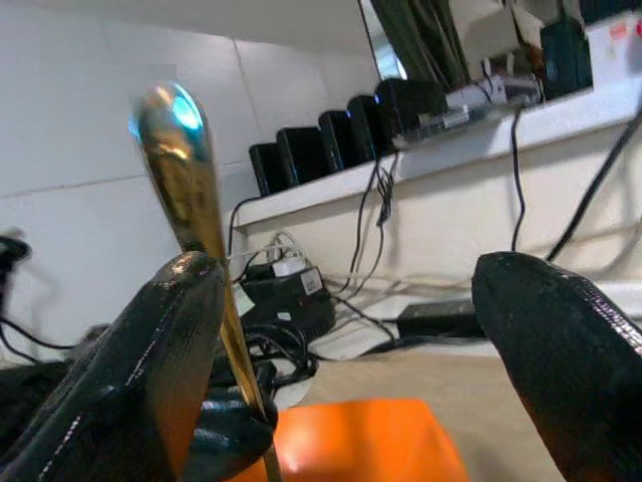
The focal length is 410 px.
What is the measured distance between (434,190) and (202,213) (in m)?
0.464

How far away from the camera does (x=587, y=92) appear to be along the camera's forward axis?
37.9cm

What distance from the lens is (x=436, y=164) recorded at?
492 millimetres

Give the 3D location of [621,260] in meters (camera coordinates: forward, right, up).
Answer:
(0.414, 0.306, -0.024)

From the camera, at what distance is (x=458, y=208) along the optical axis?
51.0 cm

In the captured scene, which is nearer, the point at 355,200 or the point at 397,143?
the point at 397,143

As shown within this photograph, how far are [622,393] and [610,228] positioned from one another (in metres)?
0.433

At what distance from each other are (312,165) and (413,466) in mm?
580

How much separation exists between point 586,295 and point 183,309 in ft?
0.230

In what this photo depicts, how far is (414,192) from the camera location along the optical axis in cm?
55.2

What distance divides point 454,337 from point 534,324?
42.7 centimetres

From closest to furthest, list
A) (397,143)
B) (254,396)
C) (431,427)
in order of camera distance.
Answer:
(254,396)
(431,427)
(397,143)

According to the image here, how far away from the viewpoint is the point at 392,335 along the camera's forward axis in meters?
0.539

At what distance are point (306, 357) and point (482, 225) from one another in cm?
27.0

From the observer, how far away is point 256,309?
627mm

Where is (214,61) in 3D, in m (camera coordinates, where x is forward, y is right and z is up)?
(0.847, -0.228, 0.368)

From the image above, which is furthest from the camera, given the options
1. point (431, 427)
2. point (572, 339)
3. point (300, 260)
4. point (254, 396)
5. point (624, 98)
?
point (300, 260)

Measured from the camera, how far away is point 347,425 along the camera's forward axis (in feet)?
0.878

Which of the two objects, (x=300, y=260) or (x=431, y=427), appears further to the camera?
(x=300, y=260)

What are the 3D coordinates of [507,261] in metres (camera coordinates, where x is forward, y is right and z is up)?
(0.089, 0.040, -0.005)

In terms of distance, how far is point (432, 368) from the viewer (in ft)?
1.382

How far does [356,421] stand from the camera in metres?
0.266

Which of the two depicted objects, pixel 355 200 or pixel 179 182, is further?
pixel 355 200
